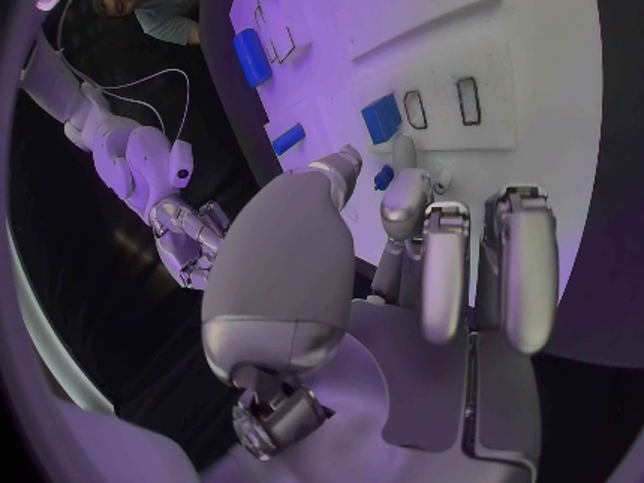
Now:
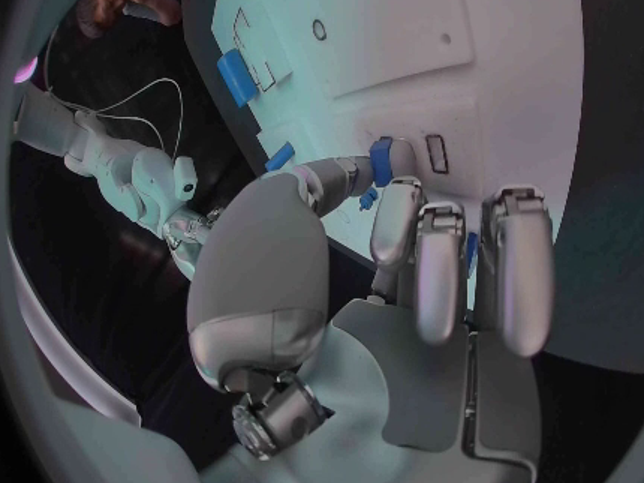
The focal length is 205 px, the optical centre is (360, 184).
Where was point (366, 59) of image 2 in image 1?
[396, 6]
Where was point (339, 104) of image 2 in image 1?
[360, 67]
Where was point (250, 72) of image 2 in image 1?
[266, 50]
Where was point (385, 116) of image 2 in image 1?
[413, 66]
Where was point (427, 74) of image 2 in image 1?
[457, 18]
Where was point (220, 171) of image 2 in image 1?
[221, 178]
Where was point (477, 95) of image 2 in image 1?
[506, 33]
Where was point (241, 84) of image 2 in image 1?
[255, 63]
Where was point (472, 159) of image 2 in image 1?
[505, 102]
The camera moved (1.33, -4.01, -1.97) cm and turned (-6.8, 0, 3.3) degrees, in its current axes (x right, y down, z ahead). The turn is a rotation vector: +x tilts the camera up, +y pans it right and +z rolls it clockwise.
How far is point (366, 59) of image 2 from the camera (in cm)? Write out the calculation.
Same point in image 1: (396, 6)
Lens distortion: too large to triangulate
Depth: about 11.4 cm
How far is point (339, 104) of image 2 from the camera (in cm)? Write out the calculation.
Same point in image 1: (360, 67)
Lens distortion: too large to triangulate
Depth: about 16.6 cm
